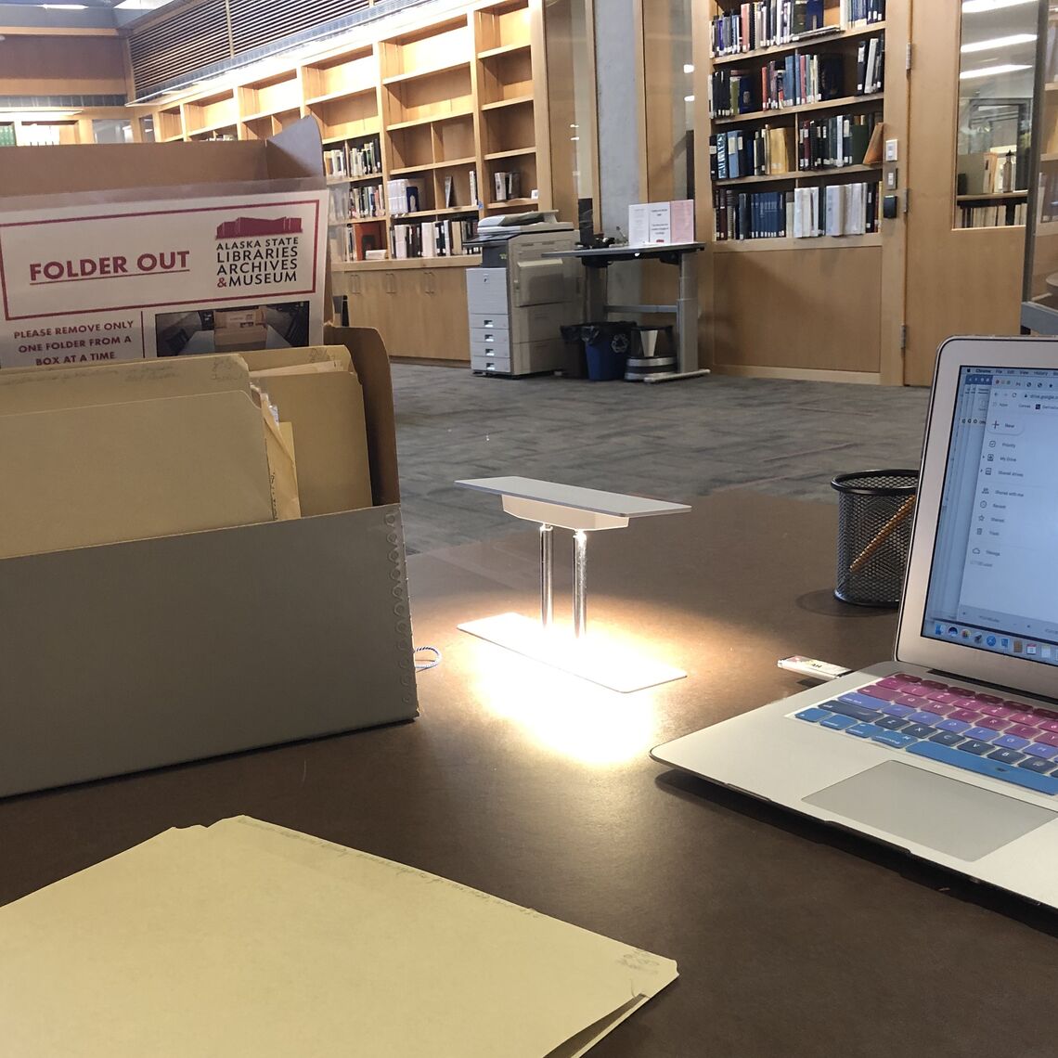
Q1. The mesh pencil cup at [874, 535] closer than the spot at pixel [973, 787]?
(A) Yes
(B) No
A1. B

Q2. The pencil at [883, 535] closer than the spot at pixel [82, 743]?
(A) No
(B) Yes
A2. A

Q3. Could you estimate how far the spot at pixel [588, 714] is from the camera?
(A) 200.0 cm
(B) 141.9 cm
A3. B

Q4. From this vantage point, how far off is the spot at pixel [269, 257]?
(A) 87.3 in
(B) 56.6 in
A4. B

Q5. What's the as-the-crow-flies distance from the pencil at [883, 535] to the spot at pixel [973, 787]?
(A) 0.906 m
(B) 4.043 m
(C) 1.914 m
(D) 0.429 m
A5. D

